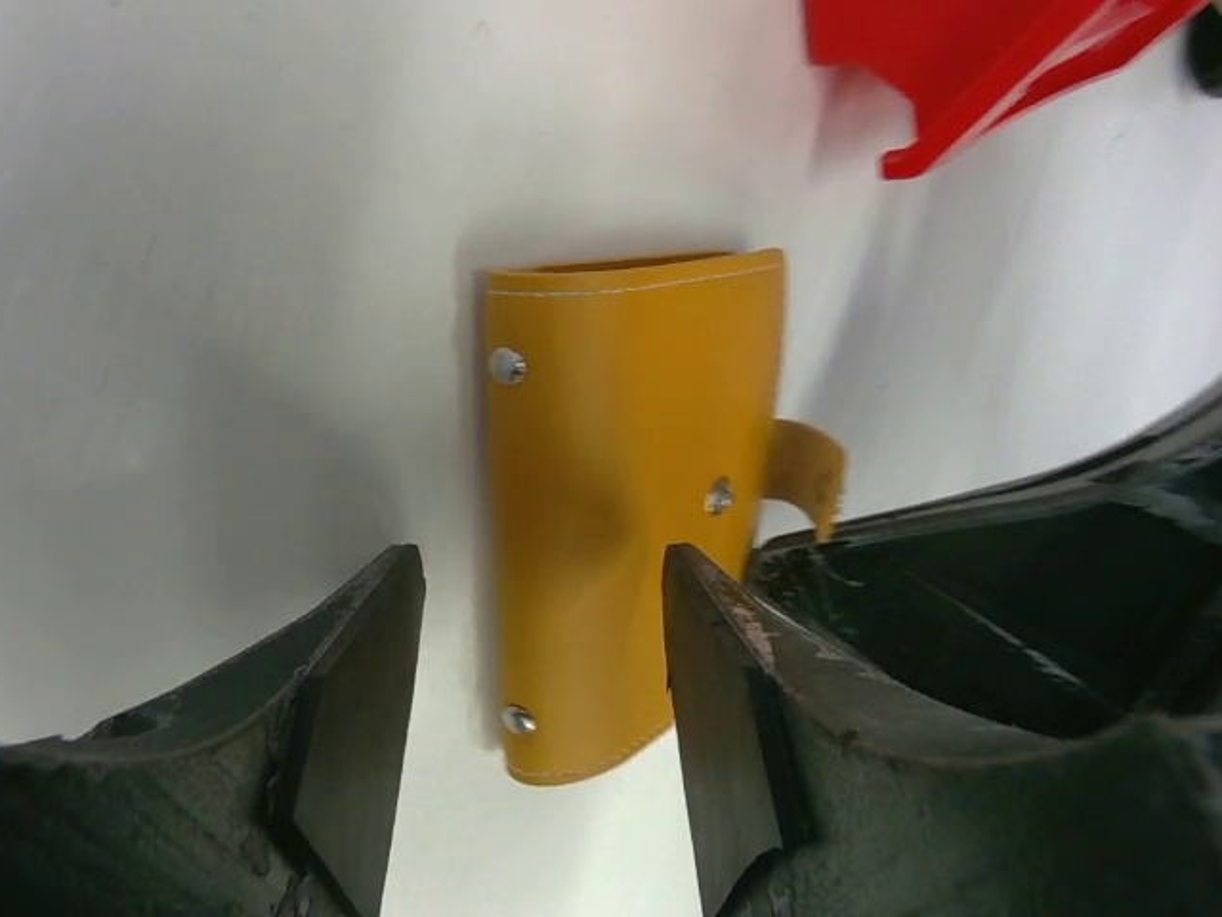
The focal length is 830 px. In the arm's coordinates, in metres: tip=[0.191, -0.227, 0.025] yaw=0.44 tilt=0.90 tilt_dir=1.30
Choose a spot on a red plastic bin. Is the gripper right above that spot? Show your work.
Red plastic bin: at (980, 58)
Spot straight below the gripper: (506, 548)
Gap right in the image ≈ 0.087 m
Gap up in the image ≈ 0.092 m
Image right, in the arm's axes = (cos(yaw), sin(yaw)) = (cos(0.44), sin(0.44)) = (0.905, 0.426)
Image up, in the arm's axes = (-sin(yaw), cos(yaw)) = (-0.426, 0.905)
Move = gap right * image right + gap up * image up = 0.087 * (0.905, 0.426) + 0.092 * (-0.426, 0.905) = (0.040, 0.120) m
New position = tip + move = (0.191, -0.227) + (0.040, 0.120) = (0.231, -0.107) m
Distance to move = sqrt(0.040^2 + 0.120^2) = 0.126 m
Lined up (within 0.02 m)? 0.126 >= 0.02, so no
